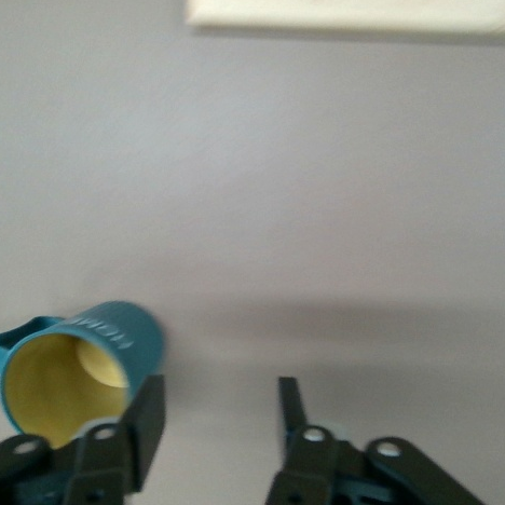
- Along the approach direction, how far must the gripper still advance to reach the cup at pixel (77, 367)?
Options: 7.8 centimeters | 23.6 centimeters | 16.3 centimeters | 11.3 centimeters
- 16.3 centimeters
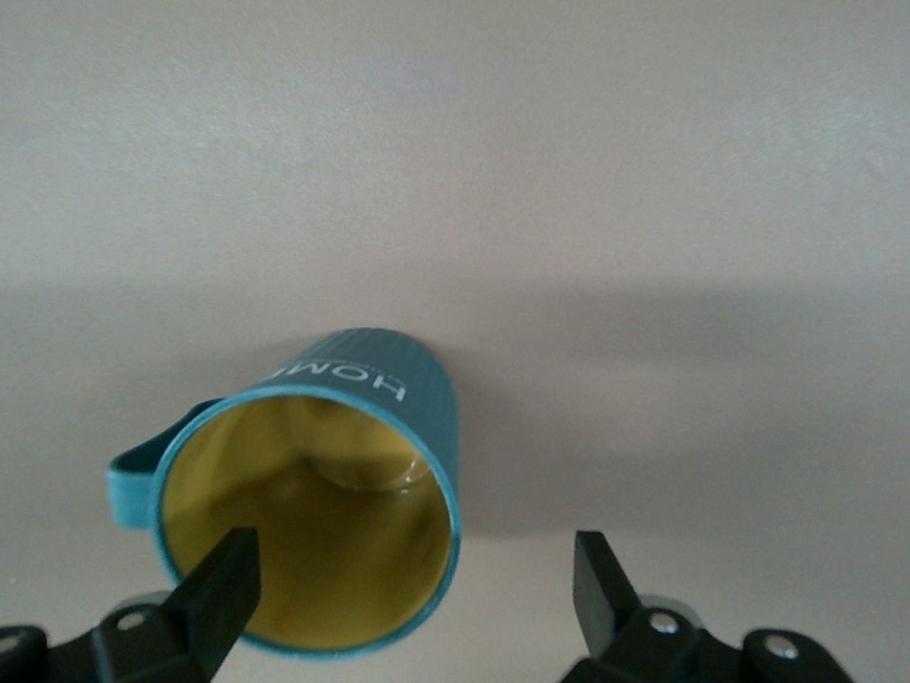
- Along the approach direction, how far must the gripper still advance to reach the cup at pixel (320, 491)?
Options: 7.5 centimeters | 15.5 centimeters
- 7.5 centimeters
